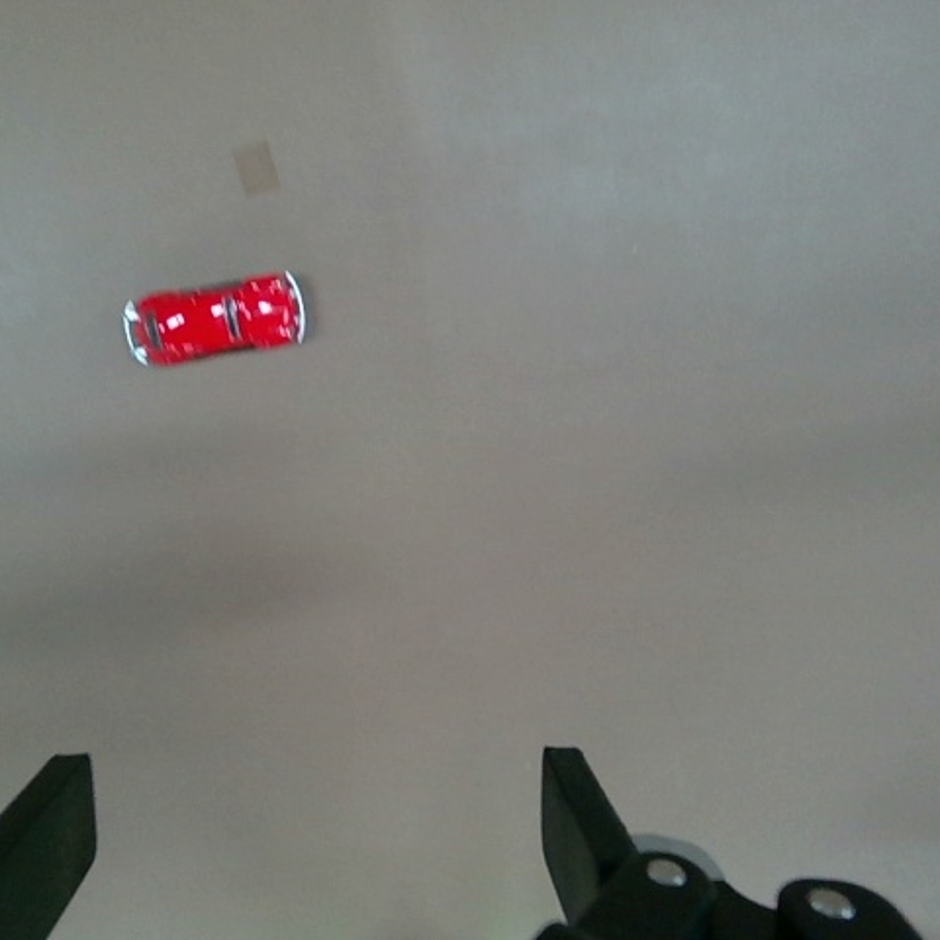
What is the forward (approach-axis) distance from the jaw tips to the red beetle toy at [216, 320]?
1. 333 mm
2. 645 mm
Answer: 1
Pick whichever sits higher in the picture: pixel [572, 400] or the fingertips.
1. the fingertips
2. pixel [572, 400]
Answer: 2
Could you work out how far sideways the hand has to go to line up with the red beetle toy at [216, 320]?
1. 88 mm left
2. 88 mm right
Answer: 1
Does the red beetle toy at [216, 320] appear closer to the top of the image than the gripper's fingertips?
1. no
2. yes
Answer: 2
